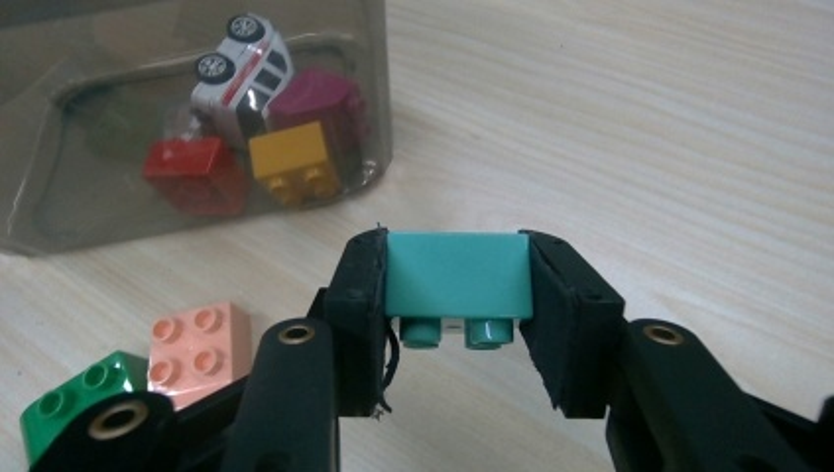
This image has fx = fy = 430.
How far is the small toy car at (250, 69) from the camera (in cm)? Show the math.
Real size ~ 5.5 cm
Edges: (206, 124), (278, 36)
Size in the image = sqrt((278 - 206)**2 + (124 - 36)**2) = 114 px
Depth = focal length * real size / size in the image = 430 * 5.5 / 114 = 20.7 cm
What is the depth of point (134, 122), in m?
0.243
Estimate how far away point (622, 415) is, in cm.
7.0
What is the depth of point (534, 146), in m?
0.219
